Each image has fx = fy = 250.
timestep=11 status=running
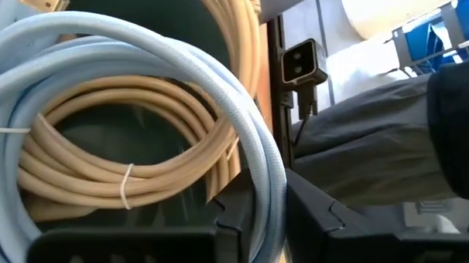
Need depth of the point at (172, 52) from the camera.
82 mm
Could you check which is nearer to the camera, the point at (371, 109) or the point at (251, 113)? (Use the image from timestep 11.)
the point at (251, 113)
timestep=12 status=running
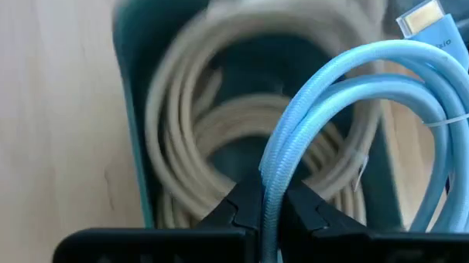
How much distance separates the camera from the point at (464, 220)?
106 mm
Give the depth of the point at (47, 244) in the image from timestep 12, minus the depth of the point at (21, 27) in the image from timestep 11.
51 mm
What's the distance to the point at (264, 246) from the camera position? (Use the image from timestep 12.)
81 mm
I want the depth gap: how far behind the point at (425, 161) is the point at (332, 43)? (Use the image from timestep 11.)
1818 mm
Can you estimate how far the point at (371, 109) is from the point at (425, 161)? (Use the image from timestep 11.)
183 mm
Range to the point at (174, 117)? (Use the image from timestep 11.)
153 mm
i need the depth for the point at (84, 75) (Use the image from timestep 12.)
159 mm
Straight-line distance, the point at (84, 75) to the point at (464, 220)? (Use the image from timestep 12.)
216 mm
